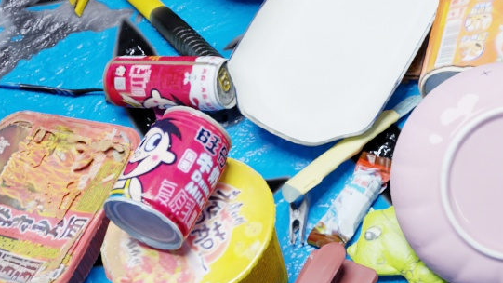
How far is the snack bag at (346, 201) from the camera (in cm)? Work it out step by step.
Opposite edges: (379, 156), (320, 247)
Real size ≈ 9.8 cm
Size in pixels = √((379 - 320)² + (247 - 156)²) = 108 px
Focal length ≈ 850 px
Distance = focal length · real size / size in pixels = 850 · 9.8 / 108 = 77.1 cm
